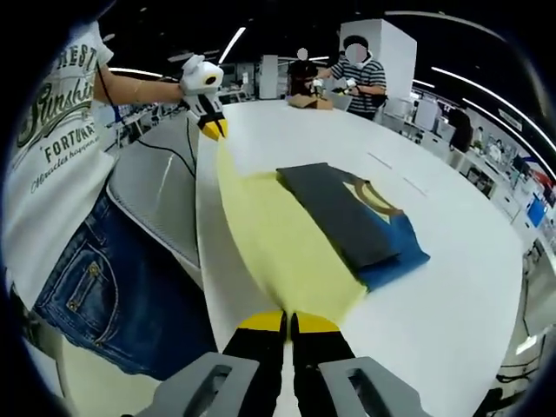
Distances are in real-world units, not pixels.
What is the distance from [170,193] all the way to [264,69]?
5.793 m

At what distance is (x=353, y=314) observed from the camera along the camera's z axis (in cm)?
19.3

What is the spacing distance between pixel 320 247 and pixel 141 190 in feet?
0.903

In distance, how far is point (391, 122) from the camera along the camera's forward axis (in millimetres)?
2195

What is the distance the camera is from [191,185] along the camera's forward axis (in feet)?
1.312

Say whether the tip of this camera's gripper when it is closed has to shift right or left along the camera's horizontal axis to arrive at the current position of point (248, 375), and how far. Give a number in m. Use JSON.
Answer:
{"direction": "left", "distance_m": 0.024}

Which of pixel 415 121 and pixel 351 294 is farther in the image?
pixel 415 121

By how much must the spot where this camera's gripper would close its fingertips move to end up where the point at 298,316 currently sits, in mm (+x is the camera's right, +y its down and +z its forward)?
(-4, -2, -31)

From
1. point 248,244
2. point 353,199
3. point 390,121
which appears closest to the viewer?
point 248,244

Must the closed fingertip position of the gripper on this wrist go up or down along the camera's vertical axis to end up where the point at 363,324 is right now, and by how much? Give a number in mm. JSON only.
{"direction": "down", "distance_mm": 63}

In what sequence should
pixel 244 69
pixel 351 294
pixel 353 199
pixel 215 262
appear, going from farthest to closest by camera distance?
pixel 244 69 > pixel 353 199 > pixel 215 262 > pixel 351 294

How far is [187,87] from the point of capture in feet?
0.773

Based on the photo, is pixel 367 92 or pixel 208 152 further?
pixel 367 92

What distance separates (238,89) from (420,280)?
5824 millimetres

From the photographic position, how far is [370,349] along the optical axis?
0.518 feet

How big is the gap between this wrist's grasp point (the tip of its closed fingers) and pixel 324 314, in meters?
0.087

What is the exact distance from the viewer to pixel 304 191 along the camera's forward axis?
0.355m

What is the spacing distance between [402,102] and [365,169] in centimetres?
253.7

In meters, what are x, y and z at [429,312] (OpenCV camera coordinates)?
(0.201, 0.122, 0.176)

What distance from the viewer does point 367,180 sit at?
1.355ft

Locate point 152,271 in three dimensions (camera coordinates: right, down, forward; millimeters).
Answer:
(-185, 65, 201)

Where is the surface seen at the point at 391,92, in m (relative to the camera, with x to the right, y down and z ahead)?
(1.719, -2.154, 2.033)

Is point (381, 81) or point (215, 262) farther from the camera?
point (381, 81)

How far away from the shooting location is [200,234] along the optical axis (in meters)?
0.285

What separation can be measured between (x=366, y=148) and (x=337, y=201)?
0.415 m

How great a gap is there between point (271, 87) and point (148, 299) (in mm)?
5981

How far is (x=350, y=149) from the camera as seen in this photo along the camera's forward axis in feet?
1.867
